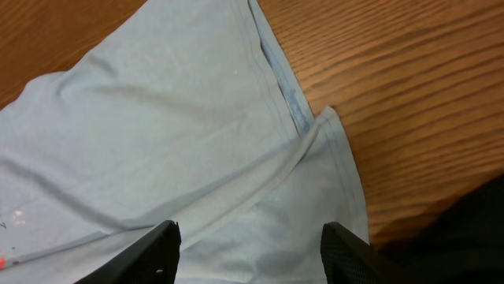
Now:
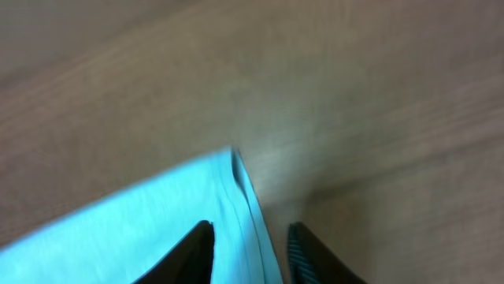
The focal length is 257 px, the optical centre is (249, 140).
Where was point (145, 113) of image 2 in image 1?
out of view
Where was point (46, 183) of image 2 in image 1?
out of view
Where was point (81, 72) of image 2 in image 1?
out of view
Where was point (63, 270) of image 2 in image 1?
[133, 55]
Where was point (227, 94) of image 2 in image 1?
out of view
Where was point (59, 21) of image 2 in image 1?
out of view
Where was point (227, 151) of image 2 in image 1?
out of view
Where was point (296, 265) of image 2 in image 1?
on the gripper
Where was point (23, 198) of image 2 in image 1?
[97, 12]
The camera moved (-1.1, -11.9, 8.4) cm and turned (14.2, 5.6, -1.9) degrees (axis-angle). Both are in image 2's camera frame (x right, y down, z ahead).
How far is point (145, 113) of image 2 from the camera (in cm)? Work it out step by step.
Same point in image 1: out of view, so can't triangulate
Depth: about 19.0 cm
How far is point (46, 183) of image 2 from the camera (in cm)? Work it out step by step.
Same point in image 1: out of view, so can't triangulate
Depth: about 19.5 cm
